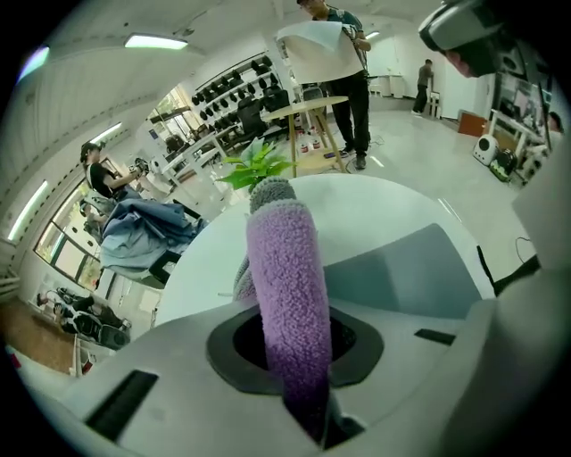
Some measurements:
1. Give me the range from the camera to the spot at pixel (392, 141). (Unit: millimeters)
1421
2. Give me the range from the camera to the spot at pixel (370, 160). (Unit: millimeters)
1290
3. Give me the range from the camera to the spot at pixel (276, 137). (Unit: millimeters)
2788
